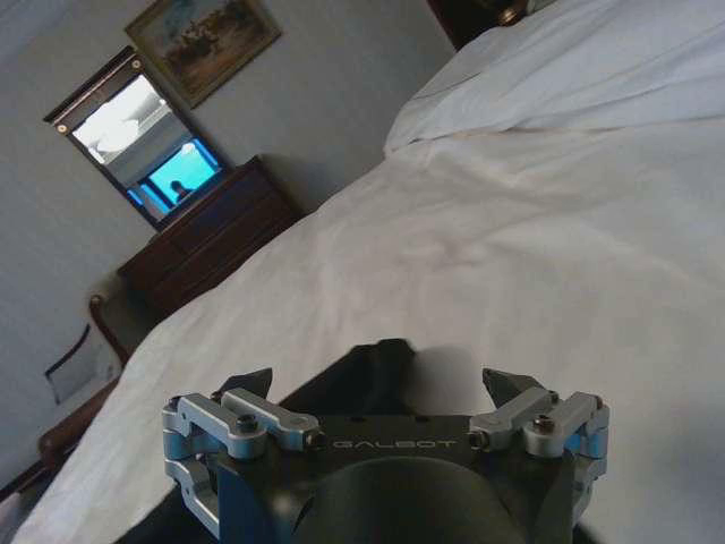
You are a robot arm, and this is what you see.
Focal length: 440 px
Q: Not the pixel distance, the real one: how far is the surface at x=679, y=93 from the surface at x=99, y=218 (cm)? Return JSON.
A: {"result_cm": 343.4}
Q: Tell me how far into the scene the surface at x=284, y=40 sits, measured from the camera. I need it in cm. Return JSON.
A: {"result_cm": 296.8}
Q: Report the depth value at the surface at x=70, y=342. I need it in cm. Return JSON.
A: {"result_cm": 331.2}
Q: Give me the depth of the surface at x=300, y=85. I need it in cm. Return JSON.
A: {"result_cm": 306.2}
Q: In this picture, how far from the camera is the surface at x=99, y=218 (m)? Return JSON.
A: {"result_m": 3.099}
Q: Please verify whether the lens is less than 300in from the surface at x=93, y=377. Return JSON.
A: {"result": true}
